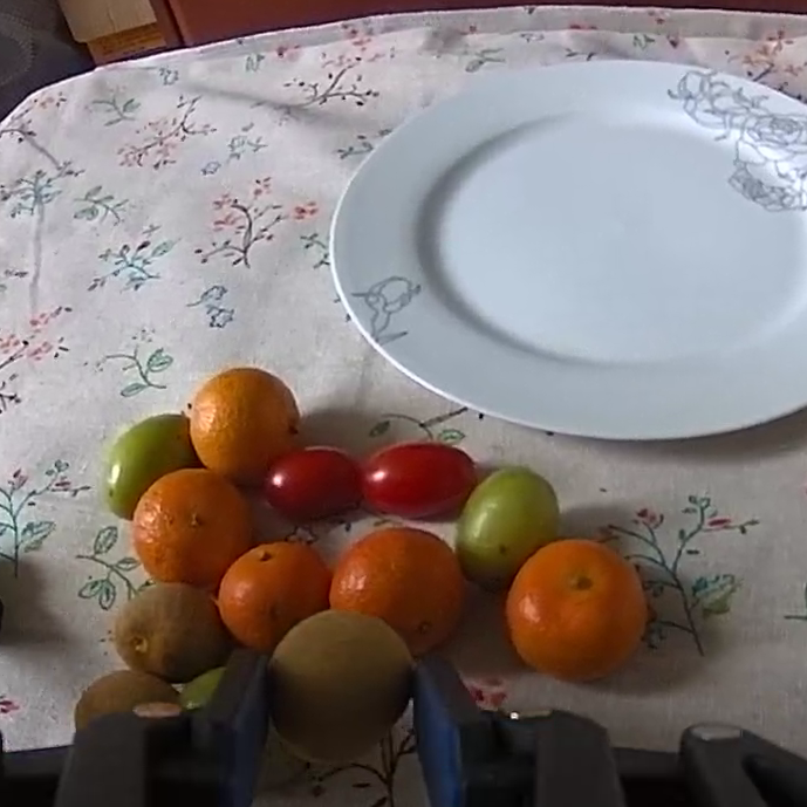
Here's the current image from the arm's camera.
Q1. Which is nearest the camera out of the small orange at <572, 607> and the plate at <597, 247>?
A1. The small orange.

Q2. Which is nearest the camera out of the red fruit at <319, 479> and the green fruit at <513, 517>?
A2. The green fruit.

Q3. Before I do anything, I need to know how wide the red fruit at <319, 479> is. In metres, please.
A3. 0.027 metres.

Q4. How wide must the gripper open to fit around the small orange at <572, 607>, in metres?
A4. 0.033 metres.

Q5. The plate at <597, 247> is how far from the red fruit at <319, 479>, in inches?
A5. 5.1 inches.

